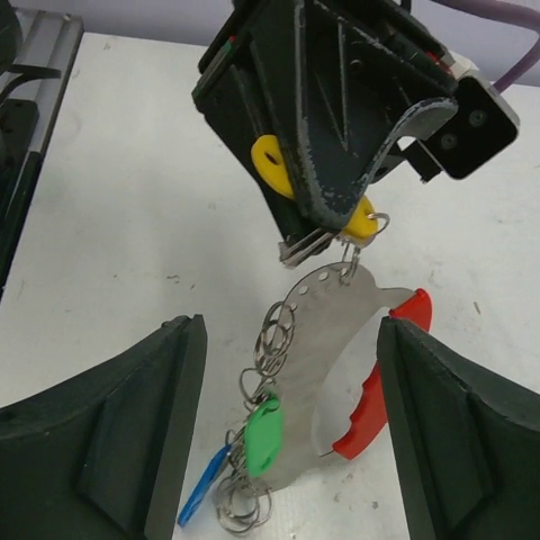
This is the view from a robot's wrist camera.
Along the approach direction, how far must the gripper still advance to reach the yellow-tagged key at <267, 152>?
A: 0.03 m
B: 0.02 m
-> A
The blue-tagged key at <216, 466> closer than 0.06 m to the fingertips?
A: No
B: Yes
-> A
